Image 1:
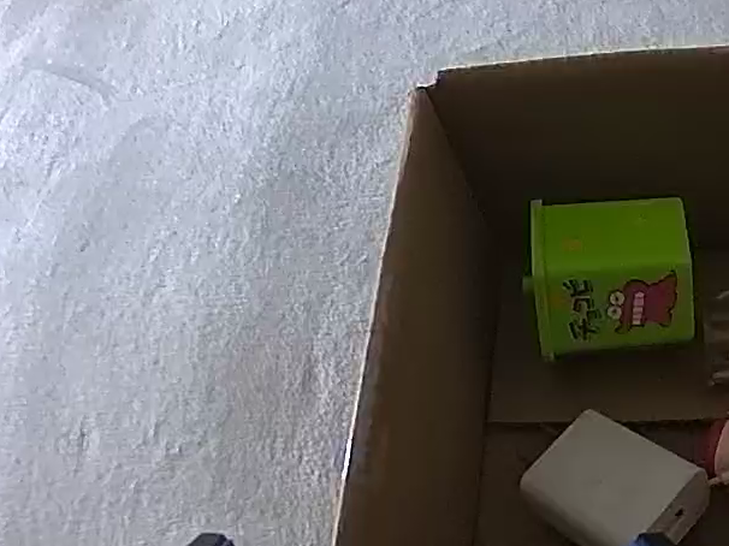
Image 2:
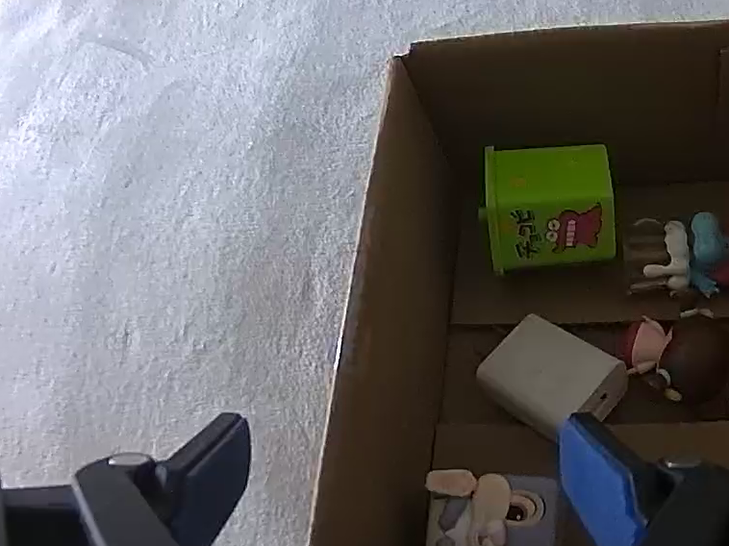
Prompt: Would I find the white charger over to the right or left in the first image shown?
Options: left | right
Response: right

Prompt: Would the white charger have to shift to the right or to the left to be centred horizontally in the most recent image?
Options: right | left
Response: left

